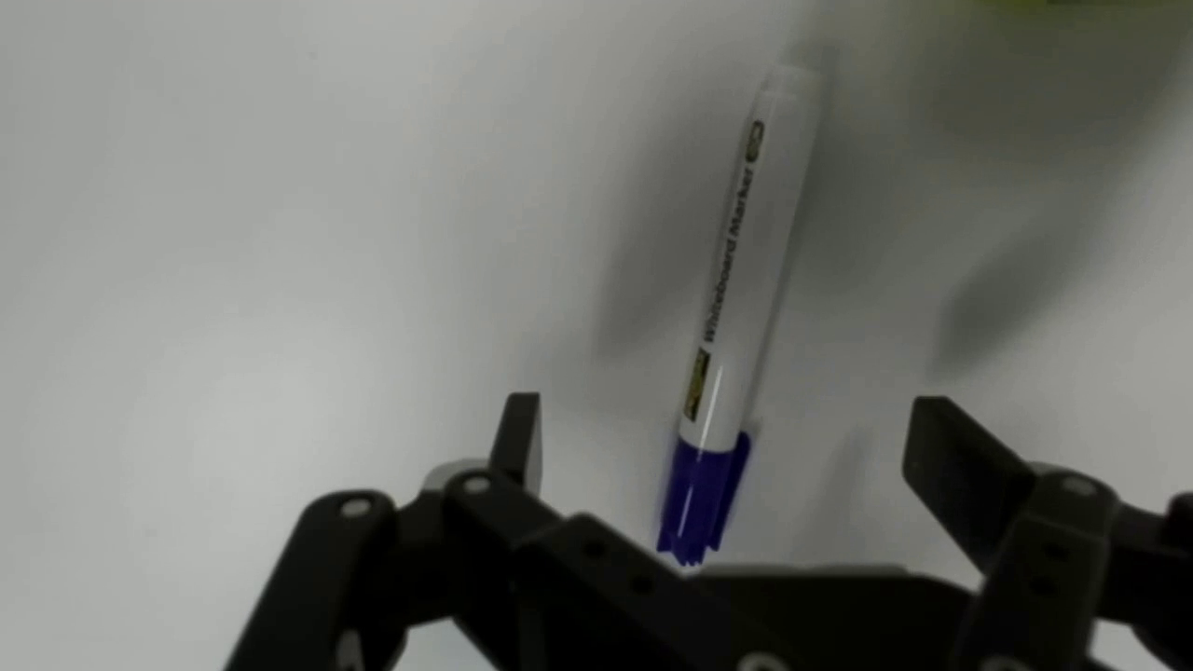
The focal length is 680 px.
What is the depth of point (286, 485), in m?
0.206
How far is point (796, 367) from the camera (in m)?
0.187
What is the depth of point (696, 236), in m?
0.175
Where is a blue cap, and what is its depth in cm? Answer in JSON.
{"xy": [706, 472], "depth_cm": 18.5}
